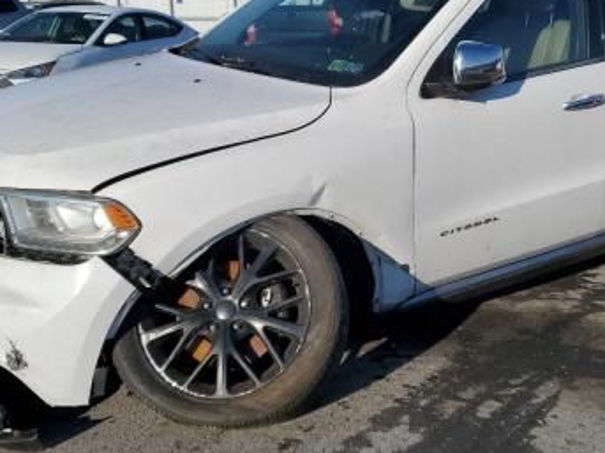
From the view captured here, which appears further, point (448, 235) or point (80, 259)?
point (448, 235)

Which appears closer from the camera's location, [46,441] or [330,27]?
[46,441]

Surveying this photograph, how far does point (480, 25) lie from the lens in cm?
408

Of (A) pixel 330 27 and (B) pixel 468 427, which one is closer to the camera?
(B) pixel 468 427

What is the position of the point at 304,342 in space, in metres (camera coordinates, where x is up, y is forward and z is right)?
(-0.42, 3.50, 0.01)

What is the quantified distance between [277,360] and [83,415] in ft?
2.69

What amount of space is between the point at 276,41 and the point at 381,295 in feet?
4.31

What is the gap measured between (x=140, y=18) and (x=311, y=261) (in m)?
10.0

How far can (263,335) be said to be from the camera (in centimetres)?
351

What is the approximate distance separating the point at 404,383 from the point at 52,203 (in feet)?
5.37

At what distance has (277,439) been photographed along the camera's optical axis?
3555 millimetres

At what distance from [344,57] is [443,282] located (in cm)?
102

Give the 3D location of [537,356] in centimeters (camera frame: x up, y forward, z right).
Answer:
(-57, 423, 103)

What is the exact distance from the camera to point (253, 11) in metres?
4.86

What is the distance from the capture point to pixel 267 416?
3.55 meters

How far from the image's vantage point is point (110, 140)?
3294 mm

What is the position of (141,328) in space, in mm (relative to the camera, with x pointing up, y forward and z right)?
(-352, 3411, -552)

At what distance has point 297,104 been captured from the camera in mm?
3588

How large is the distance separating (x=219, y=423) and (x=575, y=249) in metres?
1.95

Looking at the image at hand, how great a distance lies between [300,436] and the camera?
358 cm

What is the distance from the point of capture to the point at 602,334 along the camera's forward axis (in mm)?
4479
